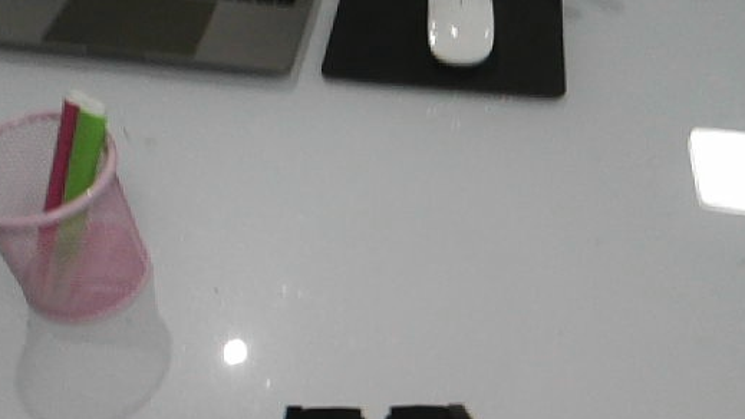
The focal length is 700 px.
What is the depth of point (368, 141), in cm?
56.8
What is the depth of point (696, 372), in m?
0.438
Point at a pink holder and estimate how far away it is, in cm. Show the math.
Location: (76, 257)
Opposite edges: (16, 119), (83, 319)
Span in pixels = sqrt((83 - 16)**2 + (319 - 119)**2) = 211 px
Physical span ~ 12.8 cm
Distance = focal length * physical span / span in pixels = 700 * 12.8 / 211 = 42.5 cm
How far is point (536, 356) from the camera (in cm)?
44.4
